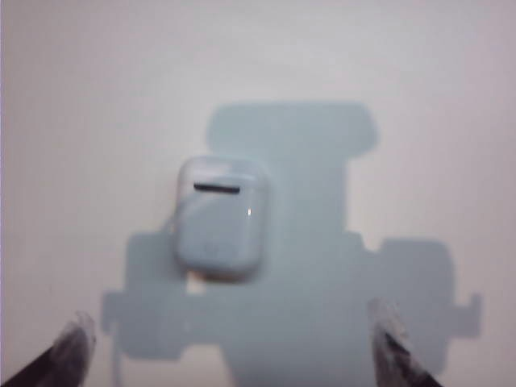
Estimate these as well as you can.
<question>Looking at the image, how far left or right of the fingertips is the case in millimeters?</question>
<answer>Left by 12 mm</answer>
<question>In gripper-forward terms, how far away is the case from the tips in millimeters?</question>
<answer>Approximately 78 mm</answer>
